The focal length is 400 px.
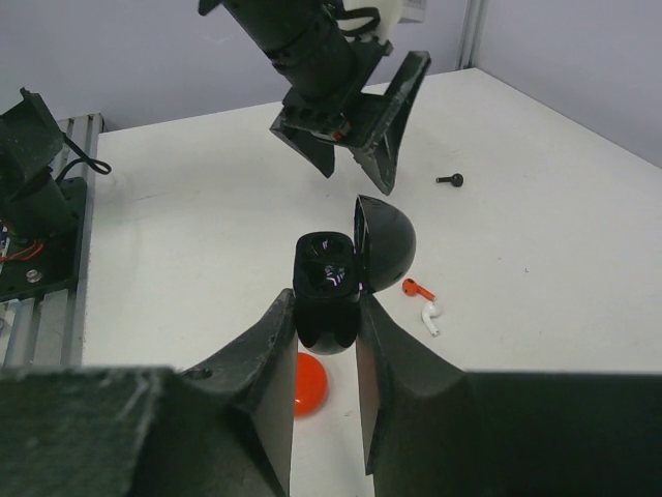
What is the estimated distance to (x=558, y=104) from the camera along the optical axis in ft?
2.22

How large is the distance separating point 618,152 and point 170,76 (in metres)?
0.70

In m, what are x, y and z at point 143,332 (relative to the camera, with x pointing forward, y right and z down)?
(0.351, -0.166, 0.071)

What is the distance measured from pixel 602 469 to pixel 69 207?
536 millimetres

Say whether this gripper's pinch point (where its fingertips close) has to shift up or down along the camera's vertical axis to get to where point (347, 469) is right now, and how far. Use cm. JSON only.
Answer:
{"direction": "down", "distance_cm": 12.9}

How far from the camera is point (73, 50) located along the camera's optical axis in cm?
60.8

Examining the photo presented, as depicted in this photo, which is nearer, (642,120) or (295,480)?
(295,480)

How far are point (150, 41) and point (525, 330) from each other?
2.215 feet

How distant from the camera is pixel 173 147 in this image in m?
0.58

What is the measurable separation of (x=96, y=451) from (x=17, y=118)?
446 millimetres

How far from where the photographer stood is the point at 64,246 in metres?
0.42

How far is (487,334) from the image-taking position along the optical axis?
0.34 meters

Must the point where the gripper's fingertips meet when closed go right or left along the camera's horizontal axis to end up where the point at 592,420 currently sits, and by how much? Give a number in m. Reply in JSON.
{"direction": "right", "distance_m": 0.022}

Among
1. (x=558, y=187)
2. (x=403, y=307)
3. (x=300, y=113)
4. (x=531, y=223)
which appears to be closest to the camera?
(x=300, y=113)

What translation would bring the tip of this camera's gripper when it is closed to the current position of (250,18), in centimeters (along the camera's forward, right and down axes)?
(11.4, -5.2, -17.1)

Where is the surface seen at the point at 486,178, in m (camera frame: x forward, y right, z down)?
(0.514, 0.197, -0.093)

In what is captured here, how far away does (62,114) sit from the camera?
65.9 cm

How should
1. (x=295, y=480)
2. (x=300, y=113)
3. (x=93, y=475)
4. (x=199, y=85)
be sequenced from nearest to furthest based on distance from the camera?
(x=93, y=475)
(x=295, y=480)
(x=300, y=113)
(x=199, y=85)

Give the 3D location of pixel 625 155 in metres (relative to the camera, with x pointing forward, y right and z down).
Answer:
(0.551, 0.405, -0.132)

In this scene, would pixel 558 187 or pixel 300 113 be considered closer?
pixel 300 113

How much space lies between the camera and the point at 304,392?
0.956 feet

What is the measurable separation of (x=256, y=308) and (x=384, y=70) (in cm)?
63.7

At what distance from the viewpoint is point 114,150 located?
58.3 centimetres

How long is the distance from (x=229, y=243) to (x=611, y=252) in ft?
1.32

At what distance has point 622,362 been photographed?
0.32 metres

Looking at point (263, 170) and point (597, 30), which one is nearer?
point (263, 170)

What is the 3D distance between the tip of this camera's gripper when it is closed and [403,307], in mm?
230
